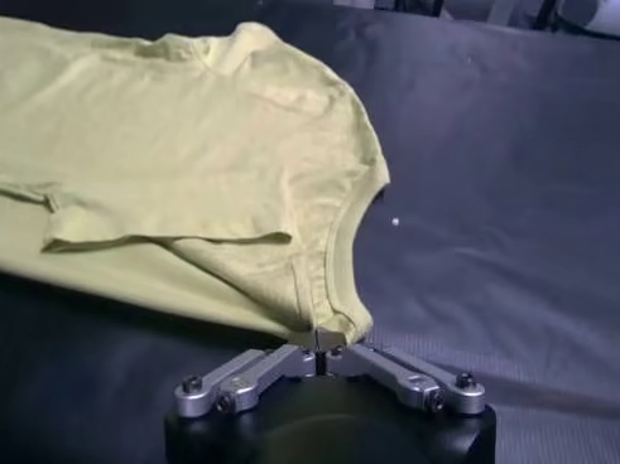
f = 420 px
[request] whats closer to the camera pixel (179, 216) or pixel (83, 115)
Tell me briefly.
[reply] It's pixel (179, 216).
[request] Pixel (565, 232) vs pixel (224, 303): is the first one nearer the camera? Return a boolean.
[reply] false
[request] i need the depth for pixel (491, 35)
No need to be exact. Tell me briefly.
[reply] It's about 529 mm away.
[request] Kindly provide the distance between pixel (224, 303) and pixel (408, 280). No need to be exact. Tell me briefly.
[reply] That's roughly 127 mm.
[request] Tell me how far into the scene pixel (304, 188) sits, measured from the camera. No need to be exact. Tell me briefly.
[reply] Around 310 mm.
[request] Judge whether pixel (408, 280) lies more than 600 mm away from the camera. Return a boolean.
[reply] false
